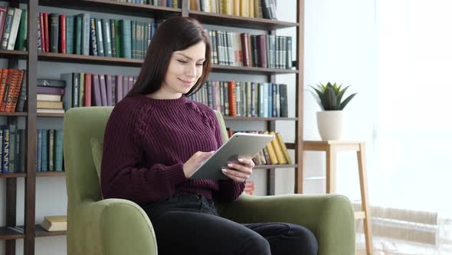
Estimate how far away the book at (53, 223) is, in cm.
321.7
